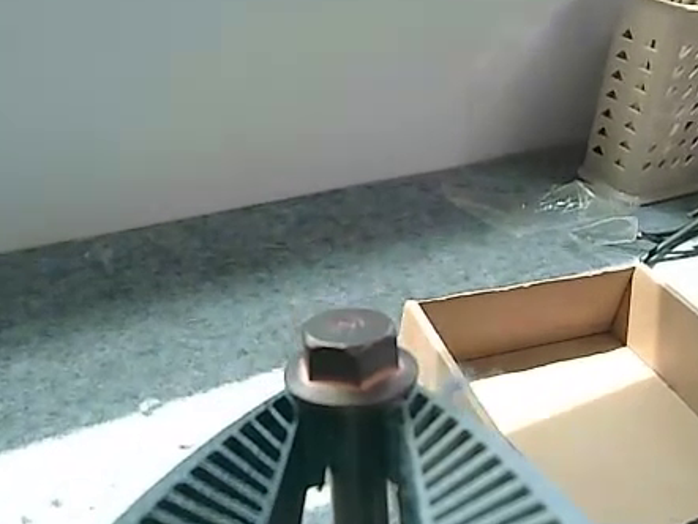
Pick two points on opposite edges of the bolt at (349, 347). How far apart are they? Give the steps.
True span ~ 1.2 cm
Edges: (349, 308), (349, 384)
Span in pixels = 384 - 308 = 76 px
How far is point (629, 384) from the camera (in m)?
0.402
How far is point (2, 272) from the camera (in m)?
0.443
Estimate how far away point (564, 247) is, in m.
0.523
